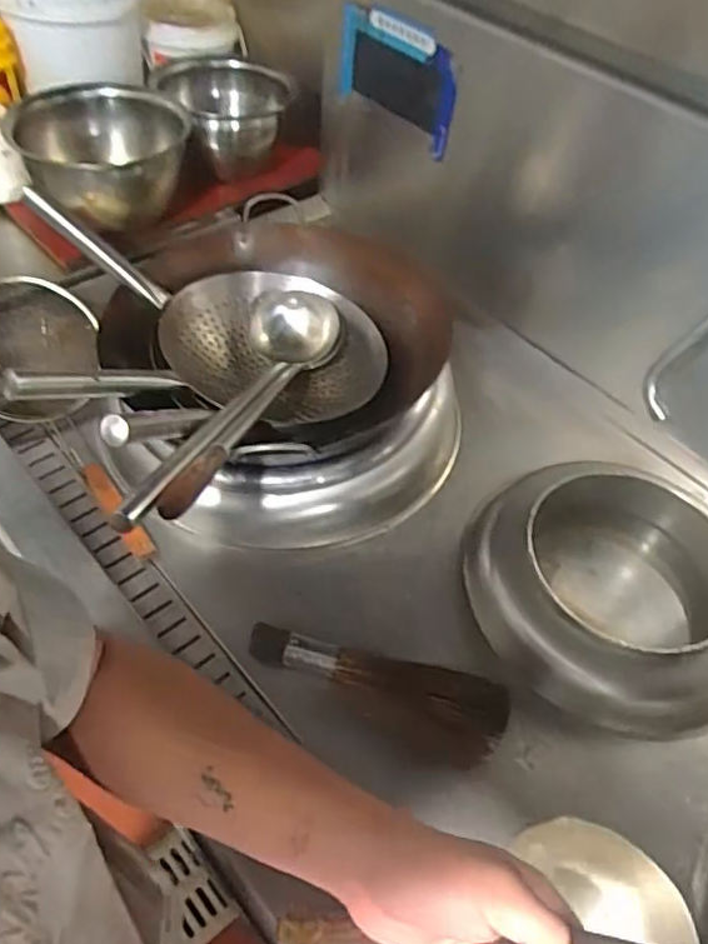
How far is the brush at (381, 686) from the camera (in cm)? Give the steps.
Opposite edges: (248, 650), (510, 714)
Actual span parallel to the image plane ≈ 30.8 cm
Span in pixels = sqrt((510 - 248)^2 + (714 - 650)^2) = 270 px
Focal length ≈ 710 px
Depth = focal length * actual span / span in pixels = 710 * 30.8 / 270 = 81.0 cm
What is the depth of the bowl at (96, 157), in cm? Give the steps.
Opposite edges: (3, 132), (191, 132)
Actual span parallel to the image plane ≈ 34.0 cm
Span in pixels = 191 - 3 = 188 px
Depth = focal length * actual span / span in pixels = 710 * 34.0 / 188 = 128.4 cm
